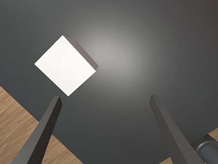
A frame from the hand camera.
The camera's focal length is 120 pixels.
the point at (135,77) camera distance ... 35.0 cm.
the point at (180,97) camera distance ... 37.0 cm.
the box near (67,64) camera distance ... 24.0 cm.
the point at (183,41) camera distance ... 33.0 cm.
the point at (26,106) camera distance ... 36.3 cm.
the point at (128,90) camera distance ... 35.9 cm.
